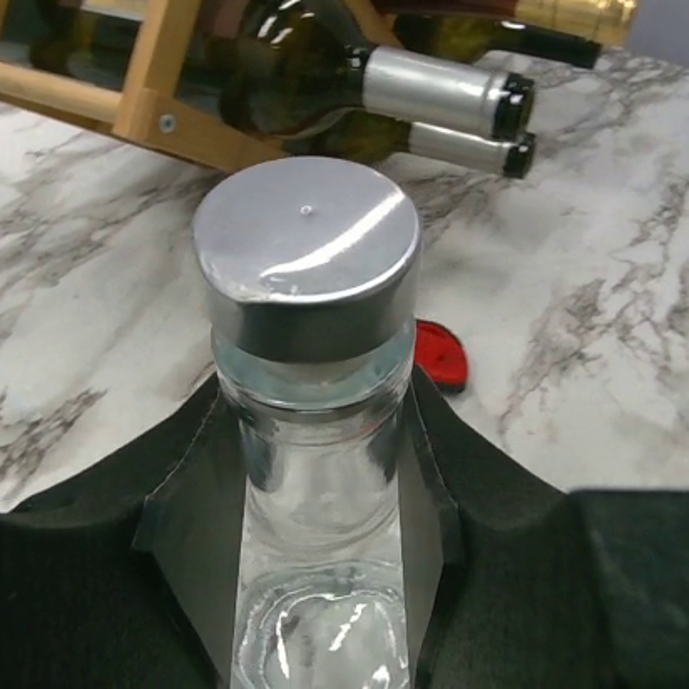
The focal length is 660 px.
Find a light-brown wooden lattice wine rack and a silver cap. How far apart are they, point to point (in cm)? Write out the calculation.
Light-brown wooden lattice wine rack: pixel (144, 116), depth ≈ 25.4 cm
Silver cap: pixel (308, 241), depth ≈ 8.9 cm
Offset in the image plane ≈ 9.8 cm
Depth offset = 25.4 - 8.9 = 16.5 cm
Straight-line distance = √(offset in the image plane² + depth offset²) = √(9.8² + 16.5²) = 19.2 cm
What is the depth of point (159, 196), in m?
0.484
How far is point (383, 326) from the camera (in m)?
0.090
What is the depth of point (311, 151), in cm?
39.6
